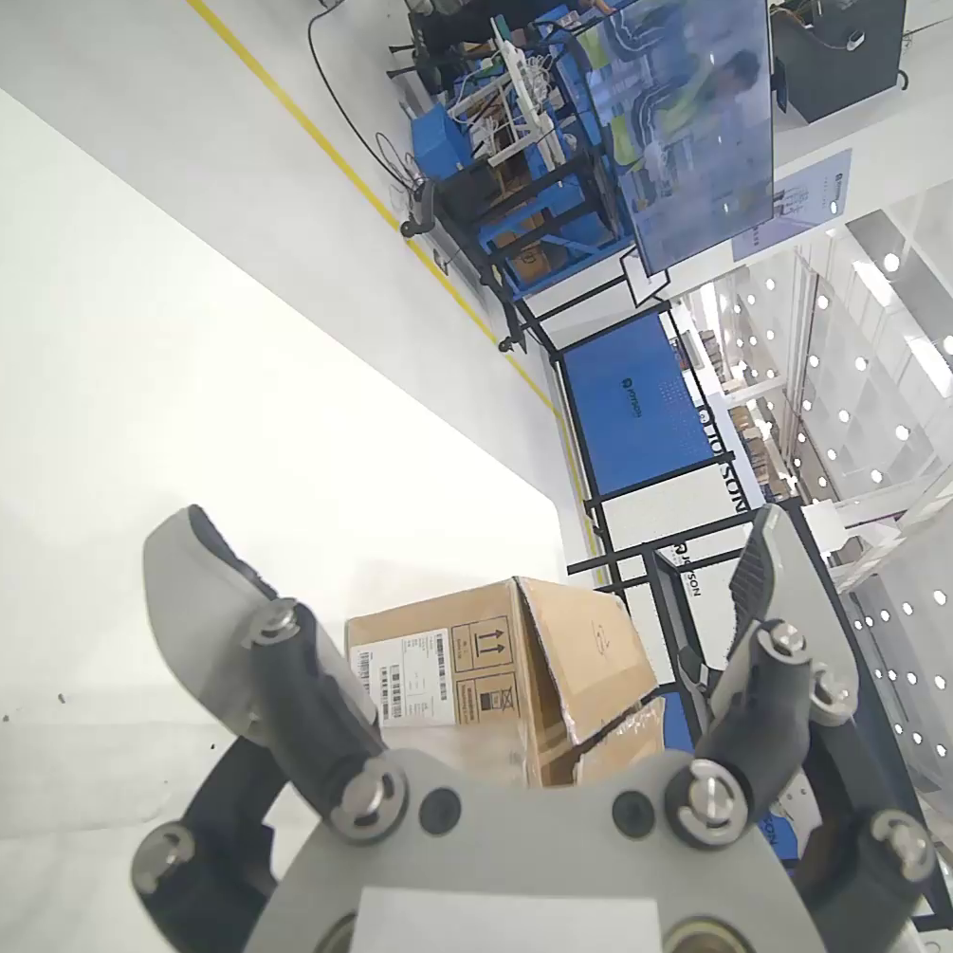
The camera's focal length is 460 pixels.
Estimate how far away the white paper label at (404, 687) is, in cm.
29.6
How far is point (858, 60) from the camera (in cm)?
260.7
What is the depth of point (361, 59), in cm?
242.0
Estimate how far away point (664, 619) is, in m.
1.03
